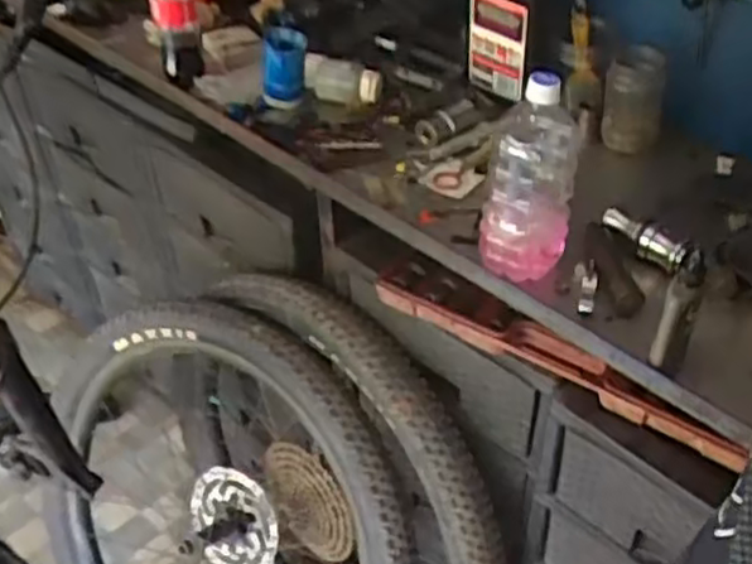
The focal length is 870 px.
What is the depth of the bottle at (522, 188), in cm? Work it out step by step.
Edges: (552, 71), (514, 282)
Physical span ~ 21.4 cm
Apparent span = sqrt((552 - 514)**2 + (282 - 71)**2) = 214 px
Distance from the camera = focal length * physical span / apparent span = 870 * 21.4 / 214 = 87.0 cm
